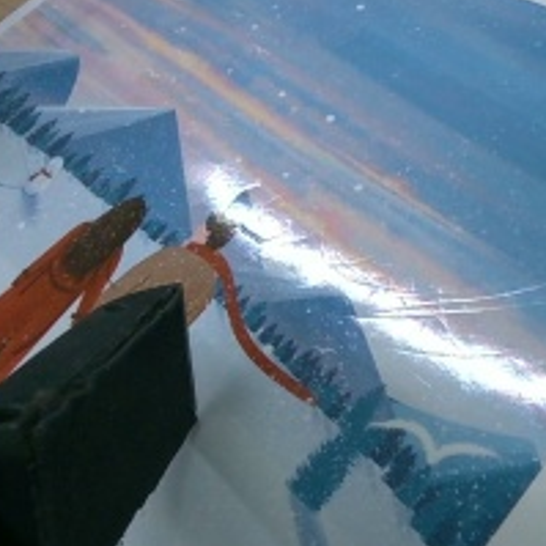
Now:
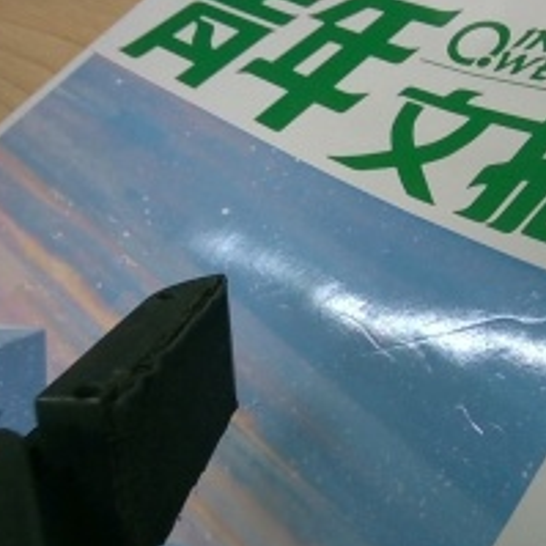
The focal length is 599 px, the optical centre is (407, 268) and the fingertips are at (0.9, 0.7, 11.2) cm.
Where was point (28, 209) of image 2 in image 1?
[148, 9]
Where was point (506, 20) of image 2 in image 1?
out of view
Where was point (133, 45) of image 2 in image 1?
out of view
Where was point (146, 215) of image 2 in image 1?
[275, 10]
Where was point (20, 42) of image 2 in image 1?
out of view
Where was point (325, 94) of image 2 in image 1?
out of view
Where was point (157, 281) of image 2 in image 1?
[292, 67]
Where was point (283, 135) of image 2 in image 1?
out of view
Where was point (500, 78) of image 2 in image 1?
out of view
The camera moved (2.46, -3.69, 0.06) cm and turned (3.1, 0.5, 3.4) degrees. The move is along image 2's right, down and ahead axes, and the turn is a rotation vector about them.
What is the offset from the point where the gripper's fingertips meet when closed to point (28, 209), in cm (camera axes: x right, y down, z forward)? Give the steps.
Same point in image 1: (148, 9)
Lens distortion: small
Without the rotation = (148, 9) rotated by (-3.1, -0.5, -3.4) degrees = (134, 61)
Shift in y = 61 - 209 = -148 px
Pixels from centre = 61 - 268 = -207 px
Depth = (focal length * move down - pixels from centre * move ahead) / shift = (599 * (-3.69) - (-207) * 0.06) / (-148) = (-2210.31 - (-12.42)) / (-148) = -2197.89 / (-148) = 14.9 cm
Right of the camera = (x - centre x) * depth / focal length = (28 - 407) * 14.9 / 599 = -9.4 cm
Down from the camera = (y - centre y) * depth / focal length = (209 - 268) * 14.9 / 599 = -1.5 cm
From the fingertips = (right, down, depth) - fingertips = (-9.4, -1.5, 14.9) - (0.9, 0.7, 11.2) = (-10.3, -2.2, 3.7) cm
Is that point where the fingertips would close? no
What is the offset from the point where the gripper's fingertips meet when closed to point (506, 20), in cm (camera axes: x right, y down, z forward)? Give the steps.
Same point in image 1: out of view, so can't triangulate
Depth ~ 14.9 cm
Right of the camera = (x - centre x) * depth / focal length = (506 - 407) * 14.9 / 599 = 2.5 cm
Down from the camera = (y - centre y) * depth / focal length = (20 - 268) * 14.9 / 599 = -6.2 cm
From the fingertips = (right, down, depth) - fingertips = (2.5, -6.2, 14.9) - (0.9, 0.7, 11.2) = (1.6, -6.9, 3.7) cm
Is that point where the fingertips would close? no
